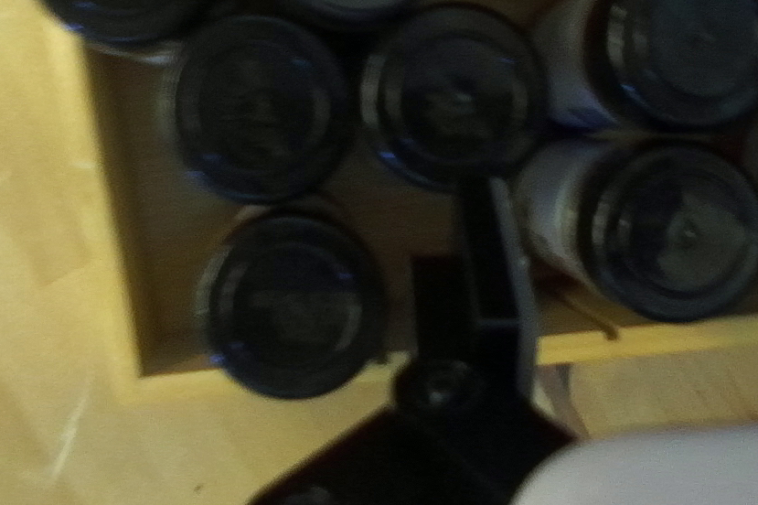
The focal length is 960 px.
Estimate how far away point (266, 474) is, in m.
0.340
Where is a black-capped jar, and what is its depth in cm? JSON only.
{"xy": [662, 38], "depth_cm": 22.5}
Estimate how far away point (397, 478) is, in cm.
10.9
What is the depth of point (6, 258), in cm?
32.5
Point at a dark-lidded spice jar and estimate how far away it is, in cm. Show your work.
Position in the image: (454, 73)
Edges: (362, 118), (541, 73)
Span in the image = √((541 − 362)² + (118 − 73)²) = 185 px
Real span ≈ 4.2 cm
Depth = focal length × real span / span in the image = 960 × 4.2 / 185 = 21.8 cm
